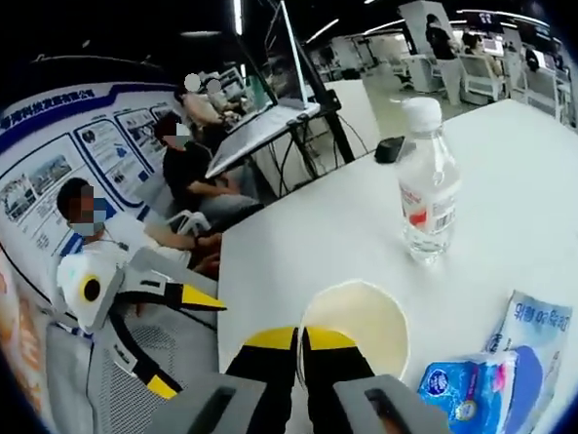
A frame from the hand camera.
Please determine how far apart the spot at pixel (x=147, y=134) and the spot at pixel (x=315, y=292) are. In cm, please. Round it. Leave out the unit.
312

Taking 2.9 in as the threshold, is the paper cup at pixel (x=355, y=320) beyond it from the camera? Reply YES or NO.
YES

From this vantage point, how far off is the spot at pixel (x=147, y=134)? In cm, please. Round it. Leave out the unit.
223

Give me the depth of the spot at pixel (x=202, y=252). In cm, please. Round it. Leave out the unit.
84

